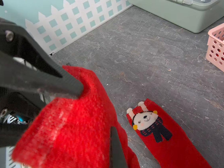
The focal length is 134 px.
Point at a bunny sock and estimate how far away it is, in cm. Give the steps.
Position in the image: (174, 152)
Edge pixels: (159, 164), (189, 139)
Size in the image = √((189 − 159)² + (164 − 139)²) = 39 px
Actual size ≈ 7.8 cm
Distance from the camera = focal length × actual size / size in the image = 134 × 7.8 / 39 = 26.8 cm
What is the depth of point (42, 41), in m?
0.643
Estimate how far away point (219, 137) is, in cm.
27.2
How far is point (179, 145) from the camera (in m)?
0.275
